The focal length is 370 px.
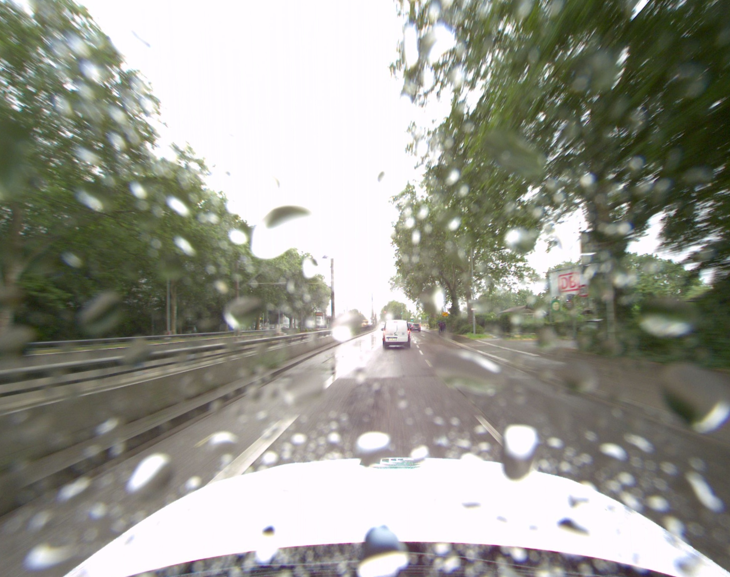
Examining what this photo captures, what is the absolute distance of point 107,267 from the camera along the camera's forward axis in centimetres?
3768

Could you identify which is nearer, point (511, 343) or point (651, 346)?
point (651, 346)

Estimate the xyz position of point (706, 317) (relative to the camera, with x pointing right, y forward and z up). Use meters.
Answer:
(9.73, 9.87, -0.81)

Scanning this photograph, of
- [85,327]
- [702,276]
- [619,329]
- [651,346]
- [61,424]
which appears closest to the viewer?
[61,424]

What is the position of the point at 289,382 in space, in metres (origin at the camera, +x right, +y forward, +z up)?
(-1.96, 9.45, -2.44)

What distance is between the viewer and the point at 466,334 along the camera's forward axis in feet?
120

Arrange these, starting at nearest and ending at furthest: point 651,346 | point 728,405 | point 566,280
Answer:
point 728,405 → point 651,346 → point 566,280

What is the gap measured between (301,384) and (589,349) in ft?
42.1

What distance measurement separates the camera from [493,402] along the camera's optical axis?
21.5ft

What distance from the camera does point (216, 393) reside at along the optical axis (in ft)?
24.1

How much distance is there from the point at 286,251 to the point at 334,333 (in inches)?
1855

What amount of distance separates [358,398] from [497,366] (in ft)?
24.2

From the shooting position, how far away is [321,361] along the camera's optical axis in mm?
14453

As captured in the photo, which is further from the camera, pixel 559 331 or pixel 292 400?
pixel 559 331

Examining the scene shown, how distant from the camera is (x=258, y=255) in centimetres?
6213

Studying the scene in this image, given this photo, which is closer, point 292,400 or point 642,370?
point 292,400

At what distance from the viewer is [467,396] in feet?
23.5

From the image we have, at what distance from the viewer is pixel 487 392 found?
760 centimetres

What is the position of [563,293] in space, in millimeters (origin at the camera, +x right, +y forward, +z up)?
(16579, 29657, -413)

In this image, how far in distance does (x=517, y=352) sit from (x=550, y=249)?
12.7 meters

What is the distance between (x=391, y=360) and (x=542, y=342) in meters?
10.5

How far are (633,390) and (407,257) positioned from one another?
37.9 m

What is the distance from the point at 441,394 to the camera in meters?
7.50
